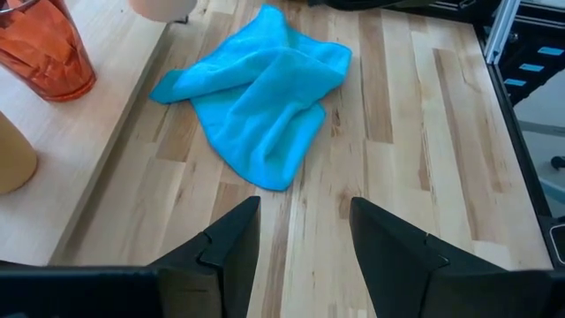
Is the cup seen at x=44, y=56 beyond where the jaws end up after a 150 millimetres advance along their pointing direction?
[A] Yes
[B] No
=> [A] Yes
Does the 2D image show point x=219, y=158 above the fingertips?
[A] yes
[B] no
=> [A] yes
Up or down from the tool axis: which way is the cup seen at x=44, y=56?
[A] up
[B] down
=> [A] up
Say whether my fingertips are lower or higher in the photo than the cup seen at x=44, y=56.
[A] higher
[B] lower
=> [B] lower
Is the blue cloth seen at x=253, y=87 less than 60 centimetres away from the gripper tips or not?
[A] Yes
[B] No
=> [A] Yes
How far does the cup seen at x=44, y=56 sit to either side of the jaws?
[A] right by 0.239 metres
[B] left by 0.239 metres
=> [B] left by 0.239 metres
